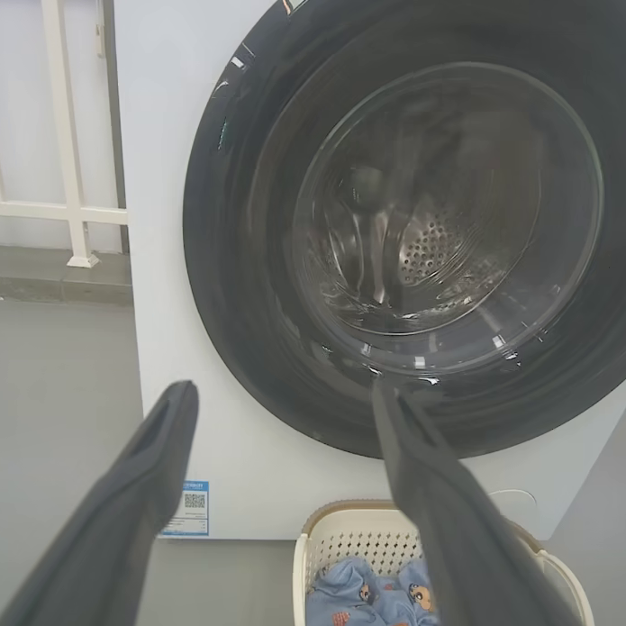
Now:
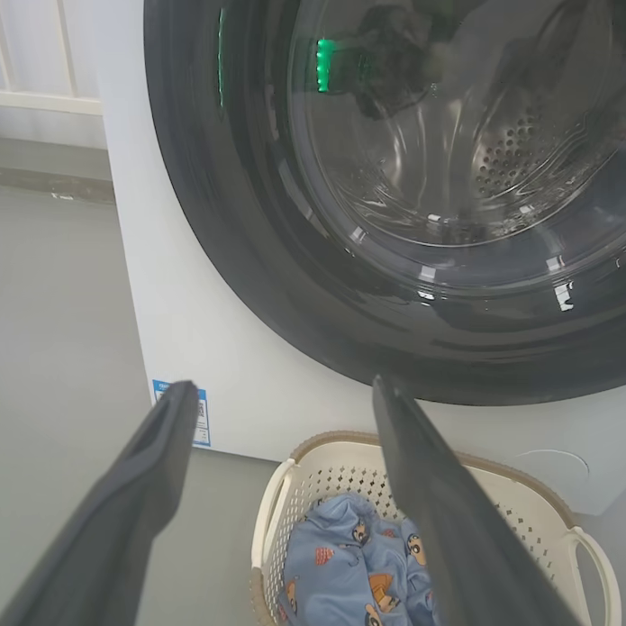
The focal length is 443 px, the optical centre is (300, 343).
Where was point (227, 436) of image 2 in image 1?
[228, 523]
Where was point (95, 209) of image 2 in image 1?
[31, 309]
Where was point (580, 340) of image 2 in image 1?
[524, 396]
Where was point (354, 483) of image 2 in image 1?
[352, 547]
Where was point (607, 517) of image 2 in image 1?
[555, 540]
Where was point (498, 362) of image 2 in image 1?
[467, 421]
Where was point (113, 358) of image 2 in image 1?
[83, 460]
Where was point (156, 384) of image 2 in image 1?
hidden
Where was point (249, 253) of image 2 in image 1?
[261, 355]
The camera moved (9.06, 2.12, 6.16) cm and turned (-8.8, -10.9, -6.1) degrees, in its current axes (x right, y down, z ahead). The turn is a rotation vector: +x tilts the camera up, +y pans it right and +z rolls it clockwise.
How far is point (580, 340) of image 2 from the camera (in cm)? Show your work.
In image 1: (524, 396)
Lens distortion: small
With the camera's turn undone = (524, 396) rotated by (8.8, 10.9, 6.1) degrees = (635, 361)
Parallax in x = 635 - 580 = 55 px
Pixels from centre = 635 - 300 = 335 px
Depth = (focal length × move right - pixels from centre × move ahead) / parallax = (443 × 9.06 - 335 × 6.16) / 55 = (4013.58 - 2063.6) / 55 = 1949.98 / 55 = 35.5 cm
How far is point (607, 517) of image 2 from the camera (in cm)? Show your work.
In image 1: (555, 540)
Lens distortion: small
With the camera's turn undone = (555, 540) rotated by (8.8, 10.9, 6.1) degrees = (639, 515)
Parallax in x = 639 - 607 = 32 px
Pixels from centre = 639 - 300 = 339 px
Depth = (focal length × move right - pixels from centre × move ahead) / parallax = (443 × 9.06 - 339 × 6.16) / 32 = (4013.58 - 2088.24) / 32 = 1925.34 / 32 = 60.2 cm
